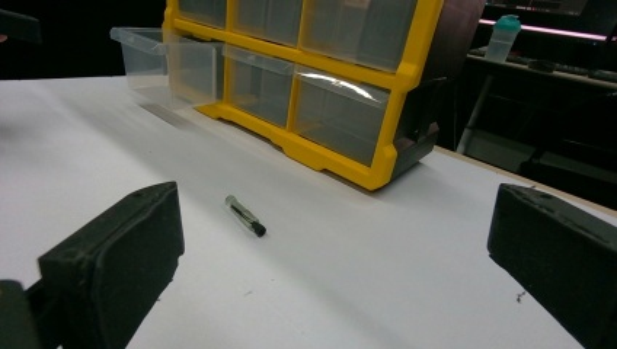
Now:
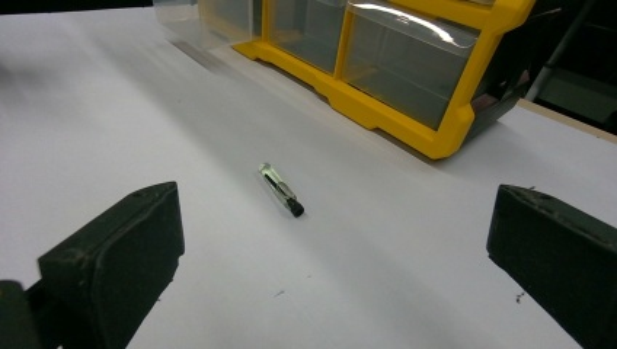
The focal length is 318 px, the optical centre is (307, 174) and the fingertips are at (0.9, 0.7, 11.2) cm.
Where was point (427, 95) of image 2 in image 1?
[362, 142]
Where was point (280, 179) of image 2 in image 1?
[245, 207]
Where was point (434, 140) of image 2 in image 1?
[369, 174]
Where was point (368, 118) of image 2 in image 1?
[317, 161]
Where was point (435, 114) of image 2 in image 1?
[369, 154]
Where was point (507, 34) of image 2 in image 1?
[409, 92]
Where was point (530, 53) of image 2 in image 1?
[436, 110]
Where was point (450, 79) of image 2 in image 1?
[376, 128]
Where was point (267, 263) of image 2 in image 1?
[236, 272]
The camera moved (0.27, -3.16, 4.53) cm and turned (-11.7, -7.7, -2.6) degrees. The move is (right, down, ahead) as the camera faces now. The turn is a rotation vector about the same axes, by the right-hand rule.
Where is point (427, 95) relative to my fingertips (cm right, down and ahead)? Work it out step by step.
In image 1: (362, 142)
Lens distortion: small, but the point shifts too little to triangulate reliably
Depth by eye: about 25.5 cm
Right of the camera = (x - centre x) * depth / focal length = (427 - 307) * 25.5 / 318 = 9.6 cm
Down from the camera = (y - centre y) * depth / focal length = (95 - 174) * 25.5 / 318 = -6.3 cm
From the fingertips = (right, down, depth) - fingertips = (9.6, -6.3, 25.5) - (0.9, 0.7, 11.2) = (8.7, -7.0, 14.3) cm
Would closing now pinch that exact spot? no
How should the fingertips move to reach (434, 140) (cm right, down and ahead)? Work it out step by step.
In image 1: (369, 174)
Lens distortion: small
Without the rotation = (369, 174) rotated by (11.7, 7.7, 2.6) degrees = (418, 111)
Disparity in y = 111 - 140 = -29 px
Pixels from centre = 111 - 174 = -63 px
Depth = (focal length * move down - pixels from centre * move ahead) / disparity = (318 * (-3.16) - (-63) * 4.53) / (-29) = (-1004.88 - (-285.39)) / (-29) = -719.49 / (-29) = 24.8 cm
Right of the camera = (x - centre x) * depth / focal length = (434 - 307) * 24.8 / 318 = 9.9 cm
Down from the camera = (y - centre y) * depth / focal length = (140 - 174) * 24.8 / 318 = -2.7 cm
From the fingertips = (right, down, depth) - fingertips = (9.9, -2.7, 24.8) - (0.9, 0.7, 11.2) = (9.0, -3.4, 13.6) cm
Would closing now pinch that exact spot? no
